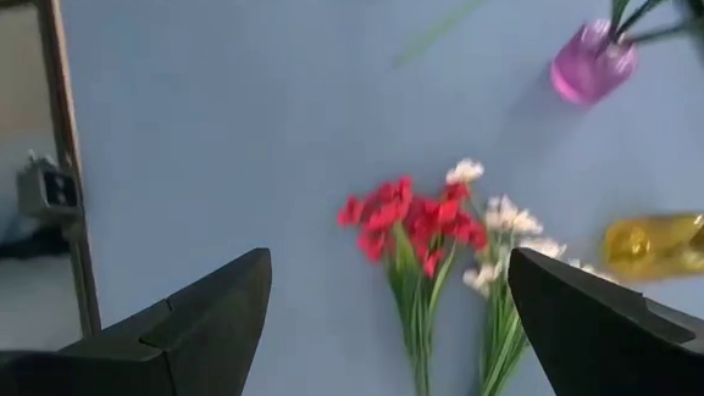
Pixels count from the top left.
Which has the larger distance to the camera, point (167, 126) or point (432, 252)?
Point (167, 126).

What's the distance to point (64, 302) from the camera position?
Approximately 42.2cm.

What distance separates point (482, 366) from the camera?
Approximately 38.2cm.

